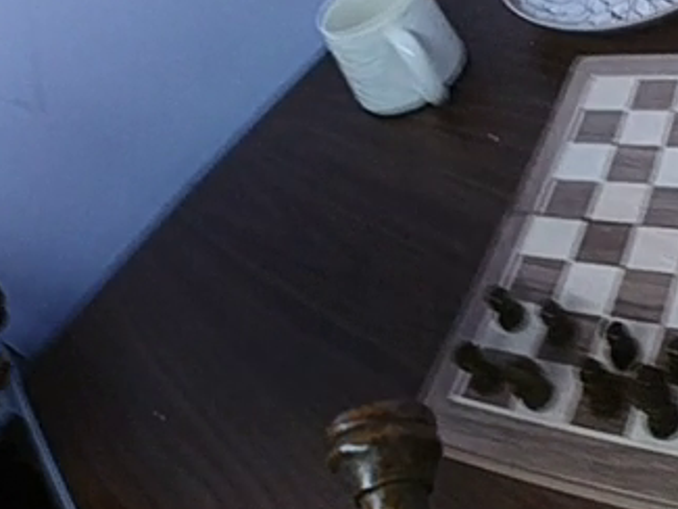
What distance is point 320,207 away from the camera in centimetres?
53.6

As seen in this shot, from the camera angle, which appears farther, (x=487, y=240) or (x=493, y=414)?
(x=487, y=240)

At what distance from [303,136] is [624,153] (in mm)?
303

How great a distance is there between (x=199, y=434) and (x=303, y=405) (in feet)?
0.28

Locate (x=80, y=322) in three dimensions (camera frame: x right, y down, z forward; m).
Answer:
(-0.238, 0.064, 0.622)

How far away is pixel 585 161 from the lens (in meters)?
0.39

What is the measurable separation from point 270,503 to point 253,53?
0.48 meters

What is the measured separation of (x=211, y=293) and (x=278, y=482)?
0.18 metres

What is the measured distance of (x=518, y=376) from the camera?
13.05 inches

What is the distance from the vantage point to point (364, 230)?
0.50m

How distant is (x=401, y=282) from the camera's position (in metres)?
0.45

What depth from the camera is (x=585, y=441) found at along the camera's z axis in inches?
11.80

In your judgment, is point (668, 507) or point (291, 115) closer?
point (668, 507)

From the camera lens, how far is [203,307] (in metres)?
0.54

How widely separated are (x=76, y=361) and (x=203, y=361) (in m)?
0.16

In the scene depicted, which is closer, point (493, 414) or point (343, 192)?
point (493, 414)

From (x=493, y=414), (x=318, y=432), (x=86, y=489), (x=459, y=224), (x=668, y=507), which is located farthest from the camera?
(x=86, y=489)

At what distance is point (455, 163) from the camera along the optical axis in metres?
0.49

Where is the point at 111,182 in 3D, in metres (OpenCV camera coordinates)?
(-0.229, -0.069, 0.685)

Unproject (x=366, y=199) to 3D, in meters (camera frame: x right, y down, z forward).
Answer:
(0.020, -0.040, 0.515)

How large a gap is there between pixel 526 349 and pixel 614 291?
5.3 centimetres

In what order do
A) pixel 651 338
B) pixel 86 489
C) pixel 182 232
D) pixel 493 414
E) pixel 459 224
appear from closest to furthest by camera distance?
1. pixel 651 338
2. pixel 493 414
3. pixel 459 224
4. pixel 86 489
5. pixel 182 232

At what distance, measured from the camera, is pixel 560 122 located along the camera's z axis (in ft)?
1.39
